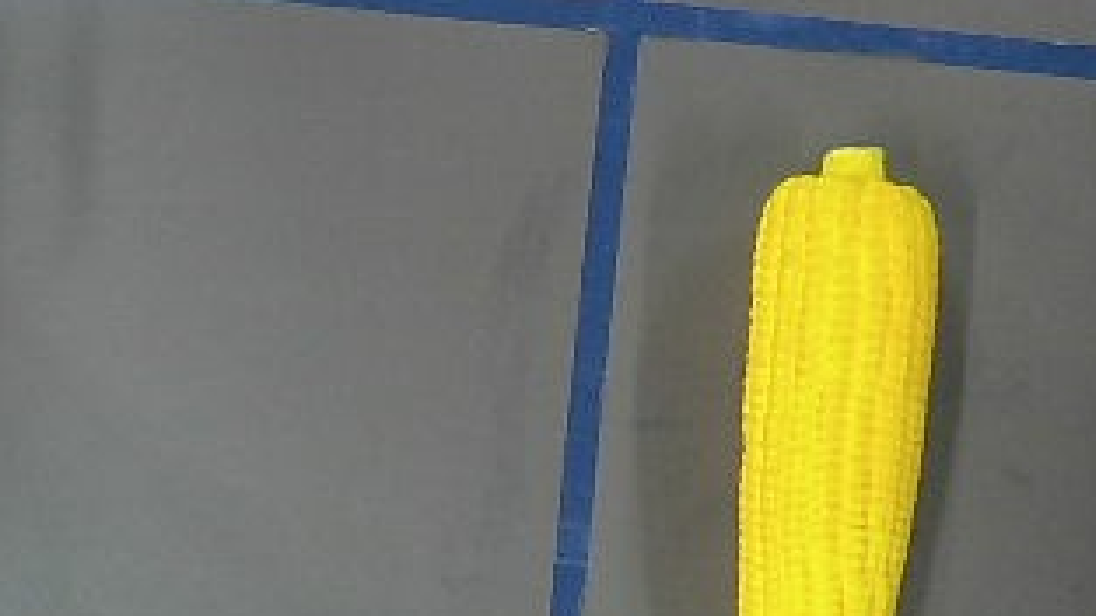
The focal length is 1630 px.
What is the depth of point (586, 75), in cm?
48.1
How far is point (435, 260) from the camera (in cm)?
48.1
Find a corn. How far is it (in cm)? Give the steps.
Location: (849, 236)
Edge pixels: (743, 479), (914, 493)
Apparent size = √((914 - 743)² + (493 - 479)²) = 172 px
Real size ≈ 4.7 cm
Depth = focal length · real size / apparent size = 1630 · 4.7 / 172 = 44.5 cm
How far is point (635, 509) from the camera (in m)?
0.484
